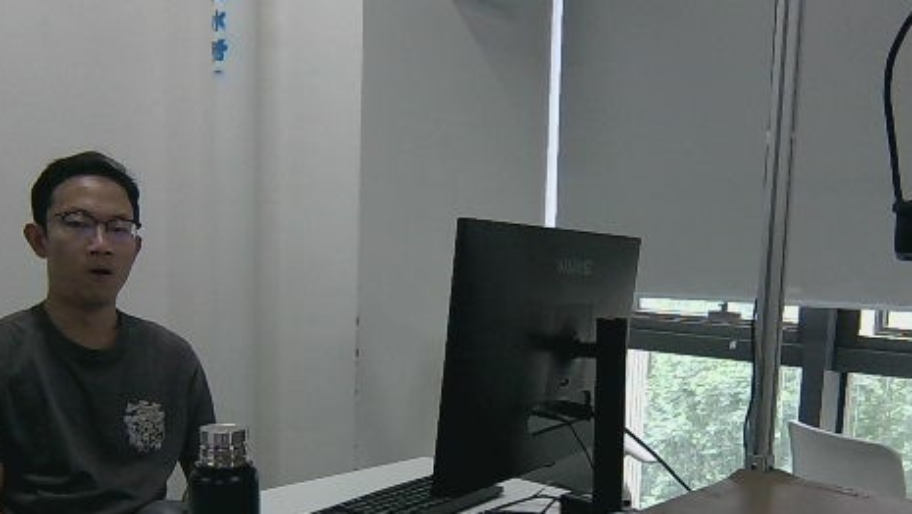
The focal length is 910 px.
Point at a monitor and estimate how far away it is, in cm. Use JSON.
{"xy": [534, 289], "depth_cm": 112.4}
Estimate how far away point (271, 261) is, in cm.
264.9
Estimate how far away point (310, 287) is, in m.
2.544
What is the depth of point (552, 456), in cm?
123.0
